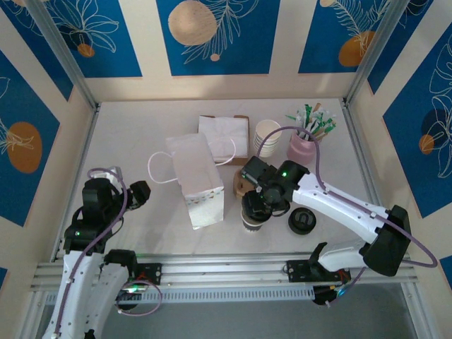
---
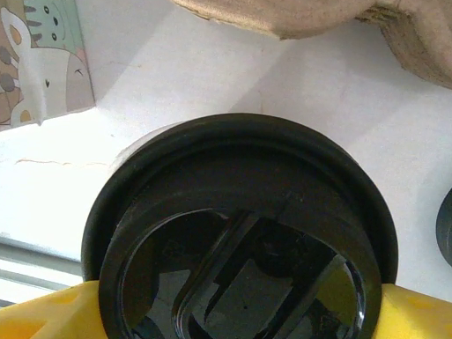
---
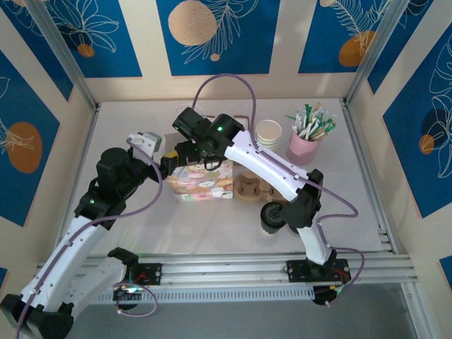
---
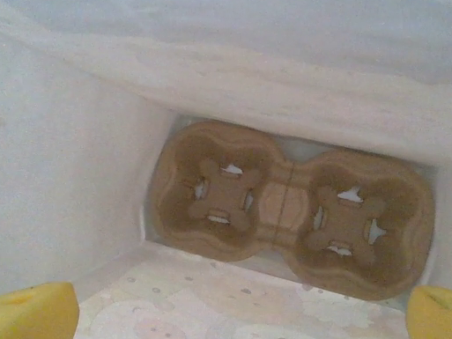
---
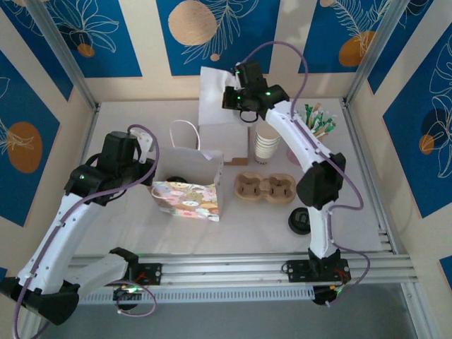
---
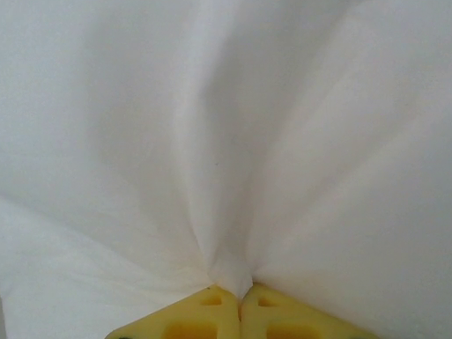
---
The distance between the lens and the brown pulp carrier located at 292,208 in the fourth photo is 0.265 meters.
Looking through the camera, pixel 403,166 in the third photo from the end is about 0.262 meters away.
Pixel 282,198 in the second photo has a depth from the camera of 0.074 meters.
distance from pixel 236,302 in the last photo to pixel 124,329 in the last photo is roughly 0.025 meters
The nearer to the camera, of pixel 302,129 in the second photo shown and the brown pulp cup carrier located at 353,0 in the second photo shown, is pixel 302,129 in the second photo shown.
